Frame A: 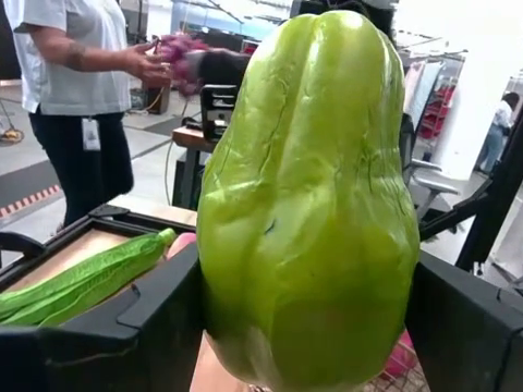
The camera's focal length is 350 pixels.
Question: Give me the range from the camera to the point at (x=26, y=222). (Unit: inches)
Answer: 91.1

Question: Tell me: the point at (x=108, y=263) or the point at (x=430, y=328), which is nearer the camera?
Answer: point at (x=430, y=328)

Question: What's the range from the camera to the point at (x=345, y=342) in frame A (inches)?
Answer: 3.4

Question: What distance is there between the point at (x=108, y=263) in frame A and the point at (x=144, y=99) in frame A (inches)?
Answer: 226.1

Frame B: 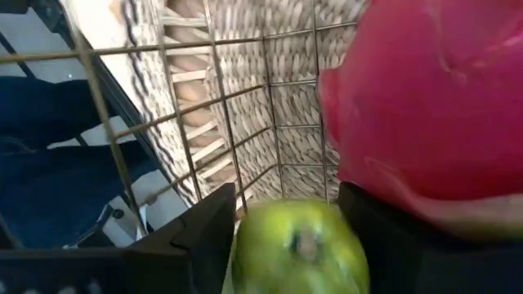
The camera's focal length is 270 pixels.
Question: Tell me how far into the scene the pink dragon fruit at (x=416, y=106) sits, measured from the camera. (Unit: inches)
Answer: 2.5

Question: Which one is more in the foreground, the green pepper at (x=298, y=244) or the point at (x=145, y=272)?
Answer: point at (x=145, y=272)

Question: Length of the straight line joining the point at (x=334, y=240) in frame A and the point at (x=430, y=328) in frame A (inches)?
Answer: 1.3

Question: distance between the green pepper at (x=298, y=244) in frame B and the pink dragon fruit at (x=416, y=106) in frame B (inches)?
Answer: 1.9

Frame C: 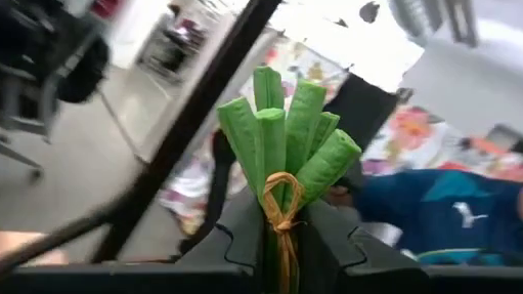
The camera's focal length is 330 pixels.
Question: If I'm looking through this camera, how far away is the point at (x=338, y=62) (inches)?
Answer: 94.6

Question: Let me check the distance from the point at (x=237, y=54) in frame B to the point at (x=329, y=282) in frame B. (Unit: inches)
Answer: 5.3

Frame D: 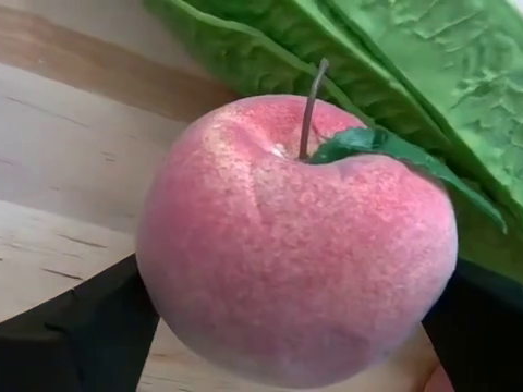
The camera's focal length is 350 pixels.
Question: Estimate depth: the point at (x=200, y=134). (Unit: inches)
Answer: 3.0

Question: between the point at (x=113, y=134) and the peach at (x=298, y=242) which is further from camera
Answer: point at (x=113, y=134)

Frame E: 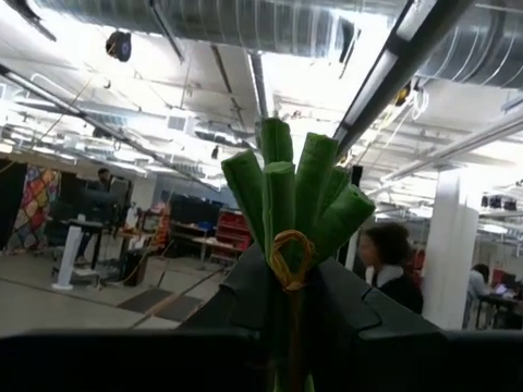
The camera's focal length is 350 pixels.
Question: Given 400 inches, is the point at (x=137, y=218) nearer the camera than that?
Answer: yes

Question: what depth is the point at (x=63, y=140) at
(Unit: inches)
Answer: 223.0

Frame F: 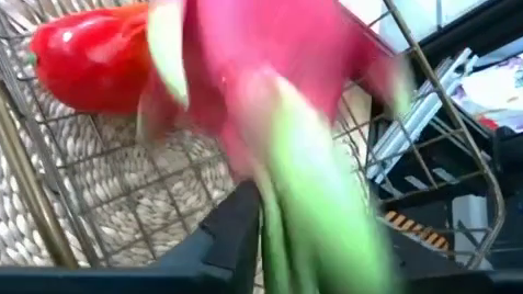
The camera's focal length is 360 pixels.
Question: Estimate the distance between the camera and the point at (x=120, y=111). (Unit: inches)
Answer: 8.3

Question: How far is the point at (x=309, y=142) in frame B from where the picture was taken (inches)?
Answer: 6.4

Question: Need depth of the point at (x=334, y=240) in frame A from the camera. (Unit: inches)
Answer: 3.2

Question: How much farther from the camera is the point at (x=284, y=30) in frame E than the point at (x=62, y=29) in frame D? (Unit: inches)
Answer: 80.6

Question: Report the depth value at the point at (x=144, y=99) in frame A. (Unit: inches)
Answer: 227.8

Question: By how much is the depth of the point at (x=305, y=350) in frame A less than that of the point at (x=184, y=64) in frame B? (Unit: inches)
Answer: 3.6

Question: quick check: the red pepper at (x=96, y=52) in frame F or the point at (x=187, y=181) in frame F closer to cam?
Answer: red pepper at (x=96, y=52) in frame F

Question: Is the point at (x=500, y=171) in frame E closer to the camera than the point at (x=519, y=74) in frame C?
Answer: no

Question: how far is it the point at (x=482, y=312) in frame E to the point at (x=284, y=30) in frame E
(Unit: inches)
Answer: 198.6

